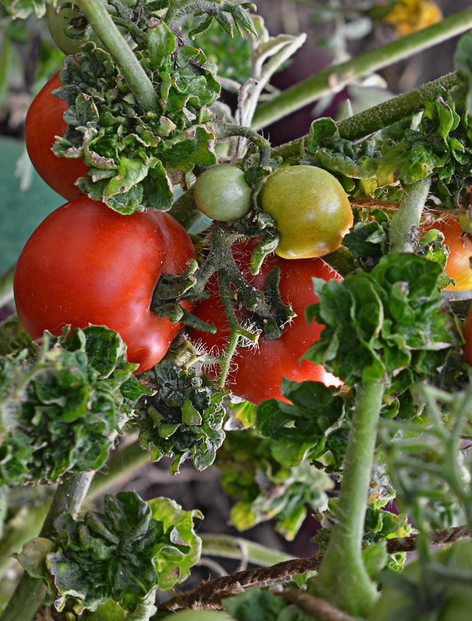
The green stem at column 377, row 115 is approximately 0.010 m in width.
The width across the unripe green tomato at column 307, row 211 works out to 0.037 m.
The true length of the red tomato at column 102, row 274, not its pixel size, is 0.068 m.
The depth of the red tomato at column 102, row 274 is 0.400 m.
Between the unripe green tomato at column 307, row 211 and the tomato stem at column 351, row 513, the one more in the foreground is the tomato stem.
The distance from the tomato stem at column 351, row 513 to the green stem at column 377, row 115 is 0.189 m.
